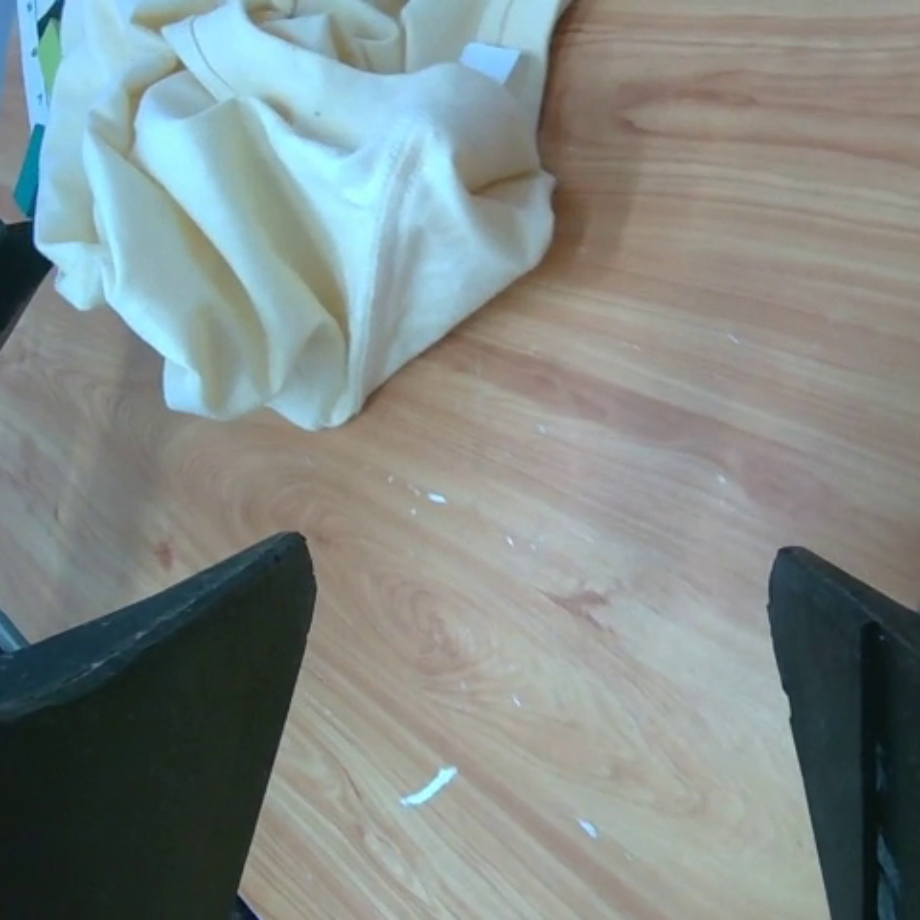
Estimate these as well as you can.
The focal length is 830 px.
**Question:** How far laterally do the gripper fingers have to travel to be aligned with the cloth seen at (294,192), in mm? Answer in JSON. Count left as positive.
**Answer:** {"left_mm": 85}

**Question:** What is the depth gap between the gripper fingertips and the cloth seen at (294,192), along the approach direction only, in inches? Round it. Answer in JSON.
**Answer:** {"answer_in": 6}

